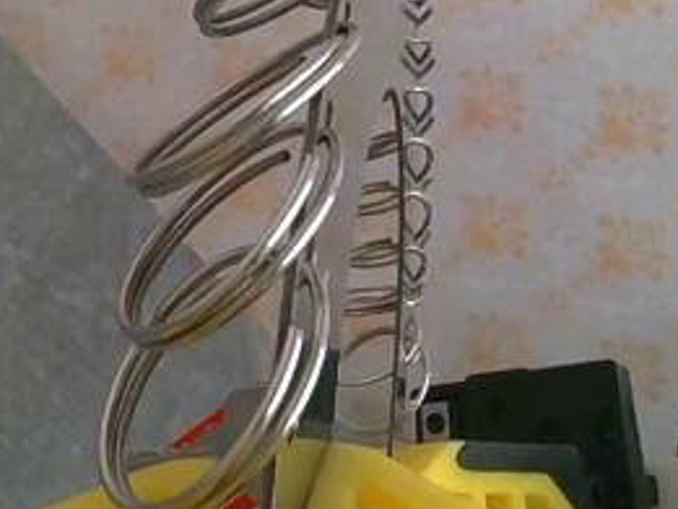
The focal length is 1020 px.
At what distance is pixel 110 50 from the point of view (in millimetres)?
785

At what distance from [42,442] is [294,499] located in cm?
48.1

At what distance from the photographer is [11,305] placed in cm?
57.5

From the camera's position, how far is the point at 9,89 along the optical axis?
2.282 ft

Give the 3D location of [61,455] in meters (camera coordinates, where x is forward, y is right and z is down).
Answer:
(0.539, -0.146, 0.105)

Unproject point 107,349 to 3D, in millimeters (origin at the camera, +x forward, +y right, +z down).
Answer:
(617, -140, 57)

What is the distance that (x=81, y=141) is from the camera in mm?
726

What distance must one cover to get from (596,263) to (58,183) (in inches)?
15.10

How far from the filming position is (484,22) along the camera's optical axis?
0.711 m

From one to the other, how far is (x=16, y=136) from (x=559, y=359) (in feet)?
1.398

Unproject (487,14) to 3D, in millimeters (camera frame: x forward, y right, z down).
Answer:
(709, 103, -168)

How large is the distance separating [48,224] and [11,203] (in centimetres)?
2.8

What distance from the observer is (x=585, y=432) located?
10.29 inches

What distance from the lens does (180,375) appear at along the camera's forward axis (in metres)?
0.654

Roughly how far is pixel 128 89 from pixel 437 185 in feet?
0.831

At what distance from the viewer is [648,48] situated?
69.2cm

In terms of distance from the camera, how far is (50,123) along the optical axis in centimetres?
71.0
